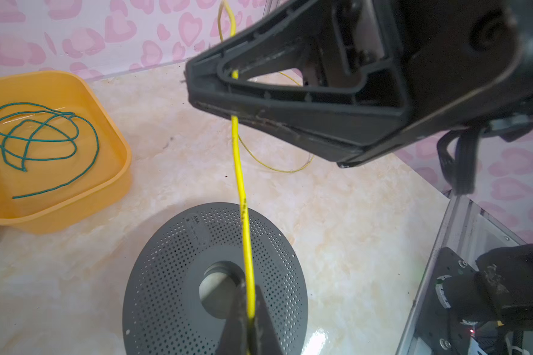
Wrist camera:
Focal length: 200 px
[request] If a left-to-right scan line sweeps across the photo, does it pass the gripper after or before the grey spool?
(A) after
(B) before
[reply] (A)
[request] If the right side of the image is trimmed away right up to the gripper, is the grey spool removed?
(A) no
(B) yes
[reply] (A)
